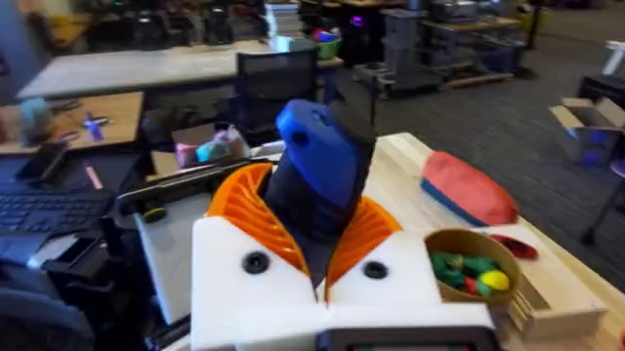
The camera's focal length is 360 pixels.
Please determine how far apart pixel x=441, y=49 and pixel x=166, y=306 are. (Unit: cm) My estimate is 475.0 centimeters.
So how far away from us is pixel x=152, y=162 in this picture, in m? I'd say 1.172 meters.
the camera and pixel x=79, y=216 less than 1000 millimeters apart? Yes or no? Yes
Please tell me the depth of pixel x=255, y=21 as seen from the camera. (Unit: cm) Roughly 353.2 centimeters from the viewpoint.
